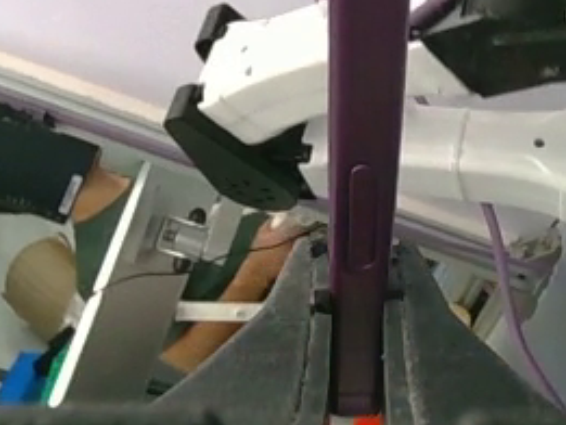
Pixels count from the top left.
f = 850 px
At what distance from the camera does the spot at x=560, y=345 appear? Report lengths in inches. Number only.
31.6

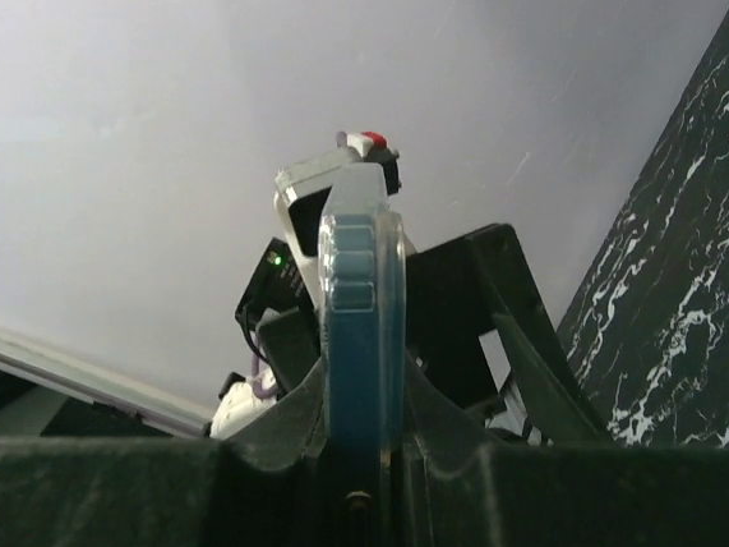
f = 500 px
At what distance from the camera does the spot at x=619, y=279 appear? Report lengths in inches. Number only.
24.1

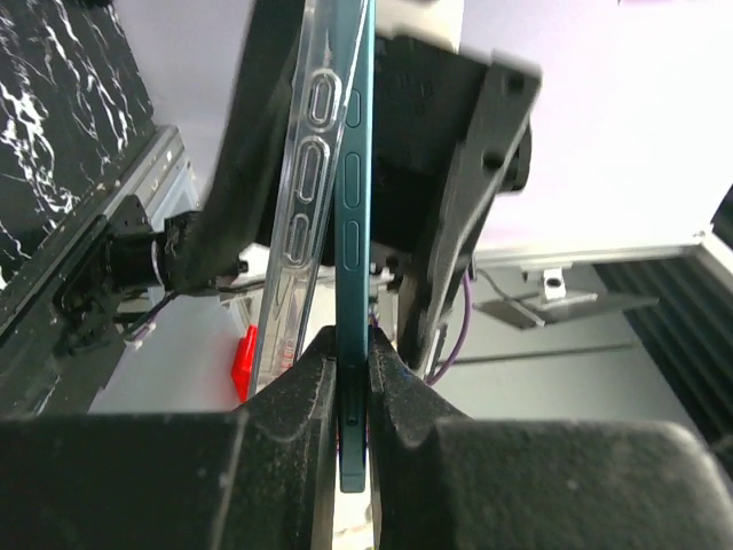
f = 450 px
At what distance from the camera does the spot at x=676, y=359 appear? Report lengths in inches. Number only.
106.6

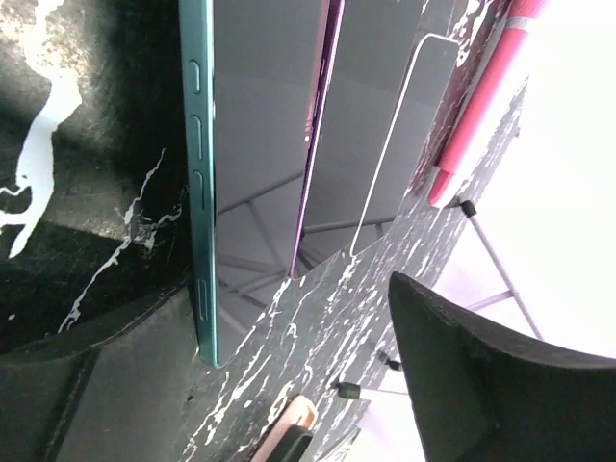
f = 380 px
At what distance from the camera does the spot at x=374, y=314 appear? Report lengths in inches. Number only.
17.5

